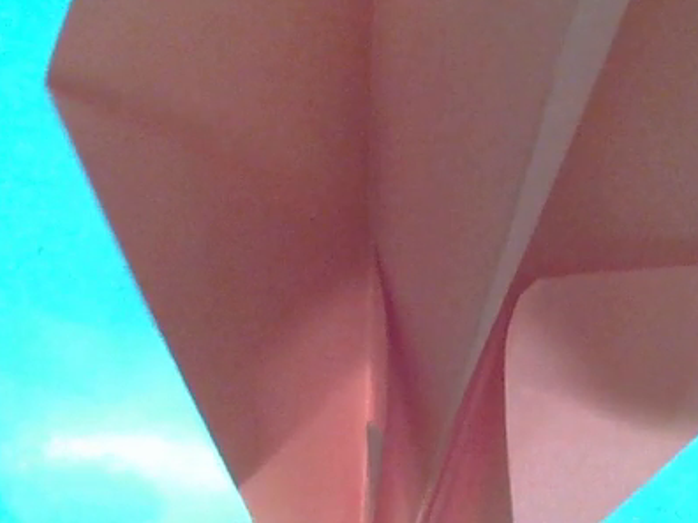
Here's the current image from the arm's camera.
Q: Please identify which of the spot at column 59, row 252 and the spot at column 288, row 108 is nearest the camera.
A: spot at column 288, row 108
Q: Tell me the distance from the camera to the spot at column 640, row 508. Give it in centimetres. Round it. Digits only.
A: 12
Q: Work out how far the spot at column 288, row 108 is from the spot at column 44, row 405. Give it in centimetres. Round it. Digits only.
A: 8
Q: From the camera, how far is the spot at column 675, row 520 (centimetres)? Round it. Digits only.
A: 12
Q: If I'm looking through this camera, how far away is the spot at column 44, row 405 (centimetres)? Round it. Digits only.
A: 13
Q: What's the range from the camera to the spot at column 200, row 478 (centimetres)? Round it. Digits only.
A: 13
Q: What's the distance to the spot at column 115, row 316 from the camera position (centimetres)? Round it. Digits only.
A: 12
